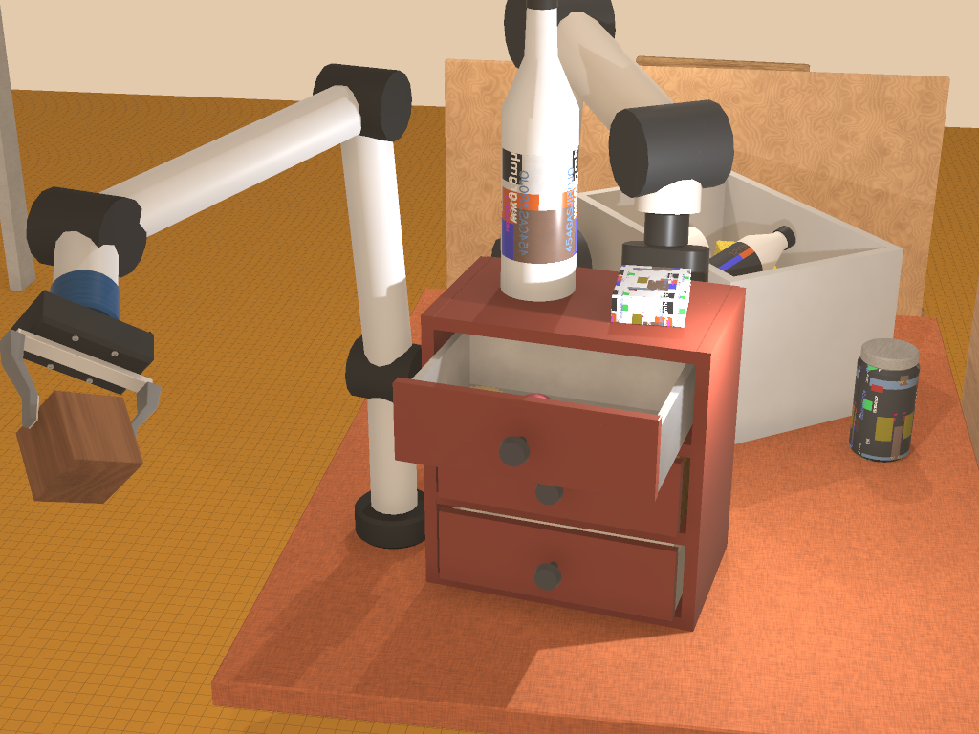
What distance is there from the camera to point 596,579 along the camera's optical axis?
5.026 ft

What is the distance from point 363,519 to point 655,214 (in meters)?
0.47

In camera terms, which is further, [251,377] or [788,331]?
[251,377]

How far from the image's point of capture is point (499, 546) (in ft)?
5.10

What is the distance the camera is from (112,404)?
1.15 meters

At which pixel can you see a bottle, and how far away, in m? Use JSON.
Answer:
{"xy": [539, 168], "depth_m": 1.469}

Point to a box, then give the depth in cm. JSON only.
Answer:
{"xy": [651, 295], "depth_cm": 146.2}

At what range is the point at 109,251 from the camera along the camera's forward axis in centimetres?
125.9

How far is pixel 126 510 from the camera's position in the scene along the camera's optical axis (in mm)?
3427

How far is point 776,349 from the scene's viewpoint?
1.88 metres

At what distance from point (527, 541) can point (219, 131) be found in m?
5.03

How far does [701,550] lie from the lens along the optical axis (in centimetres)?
150.9

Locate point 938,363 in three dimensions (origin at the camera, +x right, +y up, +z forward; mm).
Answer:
(625, 5, 2132)

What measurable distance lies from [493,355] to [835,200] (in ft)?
3.67

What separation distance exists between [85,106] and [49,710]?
438.5 cm

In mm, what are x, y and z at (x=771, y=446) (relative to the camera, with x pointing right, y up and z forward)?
(350, -99, 1901)

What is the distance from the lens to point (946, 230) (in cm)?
516.0

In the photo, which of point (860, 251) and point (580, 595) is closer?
point (580, 595)

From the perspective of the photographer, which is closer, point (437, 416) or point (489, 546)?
point (437, 416)
